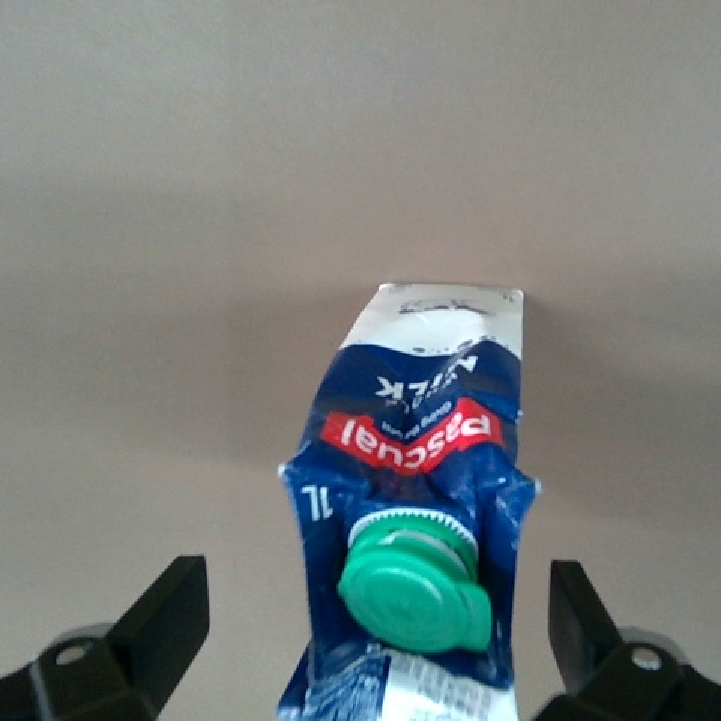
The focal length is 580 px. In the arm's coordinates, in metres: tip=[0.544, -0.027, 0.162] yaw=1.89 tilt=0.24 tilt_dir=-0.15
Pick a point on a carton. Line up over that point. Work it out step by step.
Carton: at (418, 496)
Going straight down, the gripper lands at: (384, 574)
Gap right in the image ≈ 0.012 m
Gap up in the image ≈ 0.036 m
Image right, in the arm's axes = (cos(yaw), sin(yaw)) = (cos(1.89), sin(1.89)) = (-0.314, 0.949)
Image up, in the arm's axes = (-sin(yaw), cos(yaw)) = (-0.949, -0.314)
Move = gap right × image right + gap up × image up = 0.012 × (-0.314, 0.949) + 0.036 × (-0.949, -0.314) = (-0.038, 0.000) m
Target = tip + move = (0.544, -0.027) + (-0.038, 0.000) = (0.506, -0.027) m
Length of the move = √((-0.038)² + 0.000²) = 0.038 m
Lined up to begin with (within 0.02 m)? 0.038 ≥ 0.02, so no
